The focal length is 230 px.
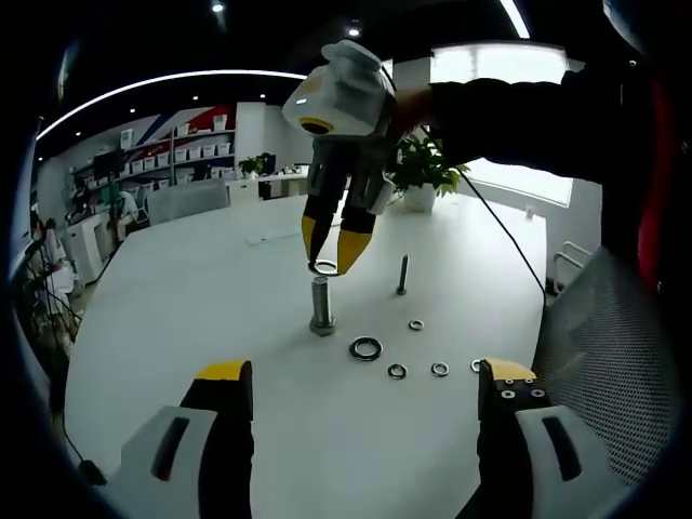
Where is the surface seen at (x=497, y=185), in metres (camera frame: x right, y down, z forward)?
(1.486, -0.843, 2.021)

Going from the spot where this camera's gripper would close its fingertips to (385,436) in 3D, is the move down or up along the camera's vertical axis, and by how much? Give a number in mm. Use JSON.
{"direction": "down", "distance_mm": 77}

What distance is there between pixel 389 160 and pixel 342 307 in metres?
0.199

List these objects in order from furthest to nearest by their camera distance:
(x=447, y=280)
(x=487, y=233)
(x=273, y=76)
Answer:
(x=273, y=76), (x=487, y=233), (x=447, y=280)

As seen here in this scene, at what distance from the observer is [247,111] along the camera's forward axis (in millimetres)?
3876

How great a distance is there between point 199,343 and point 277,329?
102 millimetres

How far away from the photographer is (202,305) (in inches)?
10.93

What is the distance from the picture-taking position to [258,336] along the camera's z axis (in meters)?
0.239

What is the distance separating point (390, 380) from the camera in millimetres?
197

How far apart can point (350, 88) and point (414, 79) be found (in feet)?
10.173

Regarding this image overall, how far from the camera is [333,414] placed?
161 mm

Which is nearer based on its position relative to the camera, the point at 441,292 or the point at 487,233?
the point at 441,292

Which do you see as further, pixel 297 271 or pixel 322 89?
pixel 297 271

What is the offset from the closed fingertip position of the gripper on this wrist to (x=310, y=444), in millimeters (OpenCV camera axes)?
(-40, 80, 17)

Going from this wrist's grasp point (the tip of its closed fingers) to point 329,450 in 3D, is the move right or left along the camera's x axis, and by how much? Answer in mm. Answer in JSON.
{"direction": "left", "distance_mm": 26}

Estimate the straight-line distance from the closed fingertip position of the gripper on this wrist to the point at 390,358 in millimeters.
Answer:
119

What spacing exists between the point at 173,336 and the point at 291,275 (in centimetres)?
22.1

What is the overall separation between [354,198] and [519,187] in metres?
2.477

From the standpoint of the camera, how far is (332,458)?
0.123 meters

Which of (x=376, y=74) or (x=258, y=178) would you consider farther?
(x=258, y=178)

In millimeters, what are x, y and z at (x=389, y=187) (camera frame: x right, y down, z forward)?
(26, -65, 184)

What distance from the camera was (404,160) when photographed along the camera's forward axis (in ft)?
2.706

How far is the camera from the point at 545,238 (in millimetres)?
754

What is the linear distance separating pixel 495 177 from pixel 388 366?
255.4 centimetres

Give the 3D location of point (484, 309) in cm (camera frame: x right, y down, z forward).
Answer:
(19.0, 6.8, 30.4)

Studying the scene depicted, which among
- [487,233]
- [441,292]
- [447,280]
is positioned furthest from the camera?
[487,233]

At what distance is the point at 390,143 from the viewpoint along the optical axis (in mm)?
171
